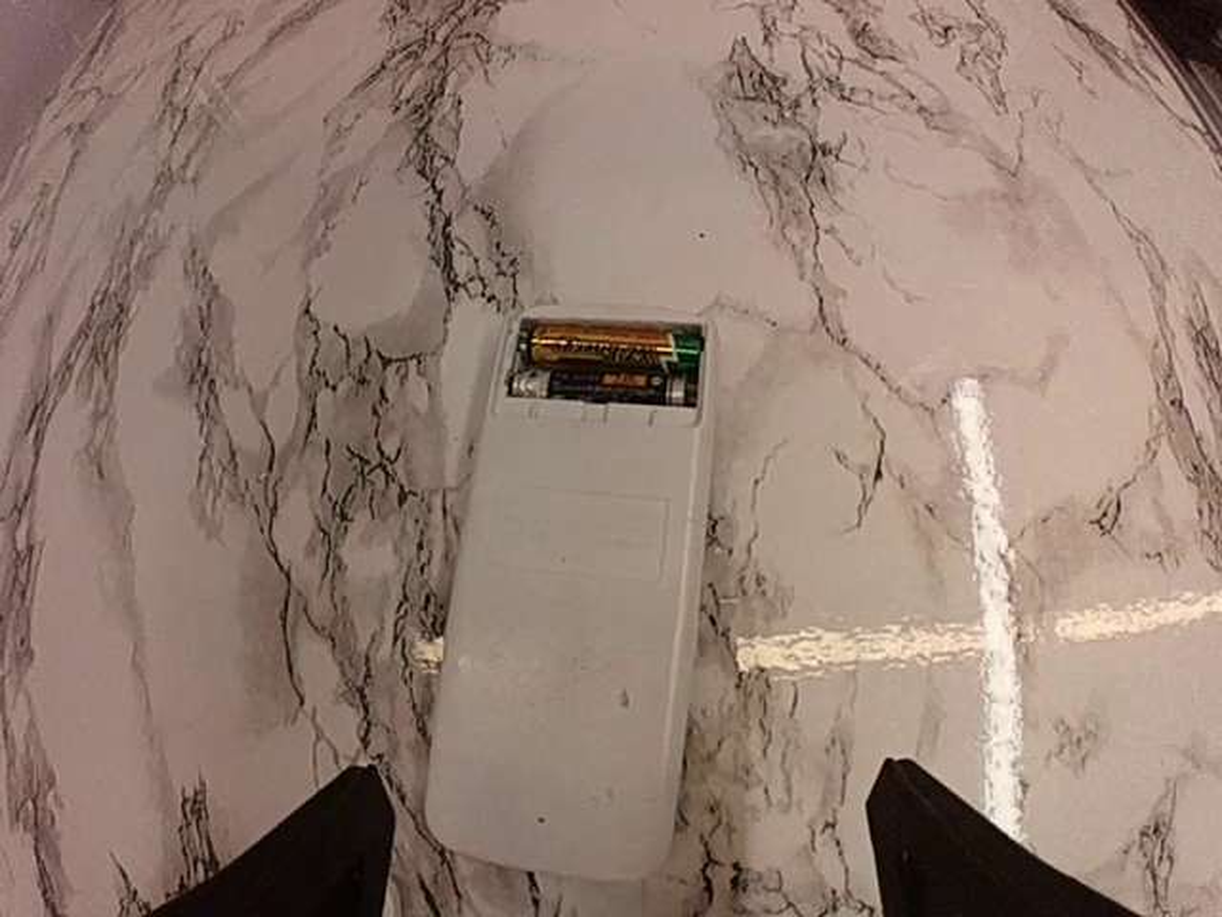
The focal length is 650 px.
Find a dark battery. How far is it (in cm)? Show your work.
Location: (531, 383)
Edge pixels: (510, 382), (695, 391)
Apparent span = √((695 - 510)² + (391 - 382)²) = 185 px
Actual span ≈ 4.4 cm
Depth = focal length × actual span / apparent span = 650 × 4.4 / 185 = 15.5 cm
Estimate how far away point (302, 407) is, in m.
0.175
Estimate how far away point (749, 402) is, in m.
0.159
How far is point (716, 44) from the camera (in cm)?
20.2
